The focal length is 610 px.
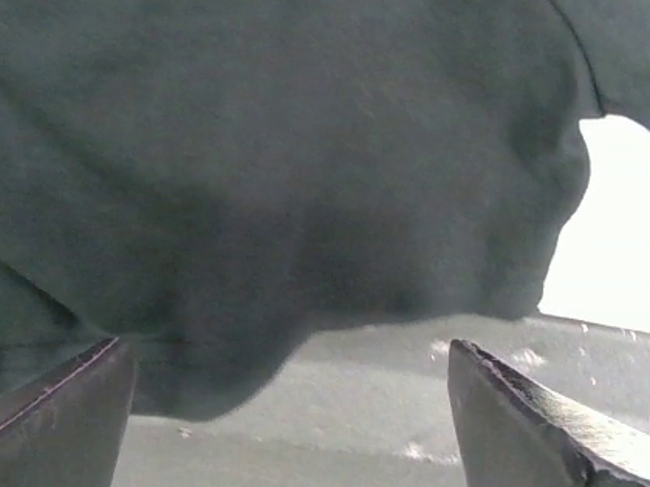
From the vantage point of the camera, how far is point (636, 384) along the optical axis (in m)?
0.19

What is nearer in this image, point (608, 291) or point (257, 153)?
point (257, 153)

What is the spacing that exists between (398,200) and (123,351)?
76 millimetres

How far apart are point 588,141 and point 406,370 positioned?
0.267ft

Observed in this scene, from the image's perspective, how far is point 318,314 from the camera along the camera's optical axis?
0.17 metres

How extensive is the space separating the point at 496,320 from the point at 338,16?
0.10 metres

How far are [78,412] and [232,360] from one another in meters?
0.06

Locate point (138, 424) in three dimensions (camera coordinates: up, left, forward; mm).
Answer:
(-56, 58, 185)

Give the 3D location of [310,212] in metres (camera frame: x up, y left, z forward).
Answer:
(0.008, 0.004, 0.151)

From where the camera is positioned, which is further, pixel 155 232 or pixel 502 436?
pixel 155 232

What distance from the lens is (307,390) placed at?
18.2 cm

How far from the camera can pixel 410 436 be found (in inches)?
7.70

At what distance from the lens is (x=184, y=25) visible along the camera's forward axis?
0.412 ft

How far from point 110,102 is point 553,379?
0.15 m

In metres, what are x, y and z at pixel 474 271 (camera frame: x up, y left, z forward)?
(-0.008, -0.041, 0.165)

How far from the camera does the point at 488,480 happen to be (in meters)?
0.11

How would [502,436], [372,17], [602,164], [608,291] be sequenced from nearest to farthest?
1. [502,436]
2. [372,17]
3. [602,164]
4. [608,291]

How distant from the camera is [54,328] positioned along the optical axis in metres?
0.16

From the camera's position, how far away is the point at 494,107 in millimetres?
140

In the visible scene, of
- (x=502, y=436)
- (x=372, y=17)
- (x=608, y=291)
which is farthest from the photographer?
(x=608, y=291)

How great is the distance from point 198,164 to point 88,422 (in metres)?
0.06

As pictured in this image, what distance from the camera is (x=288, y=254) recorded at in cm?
15.6

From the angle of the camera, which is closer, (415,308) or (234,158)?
(234,158)
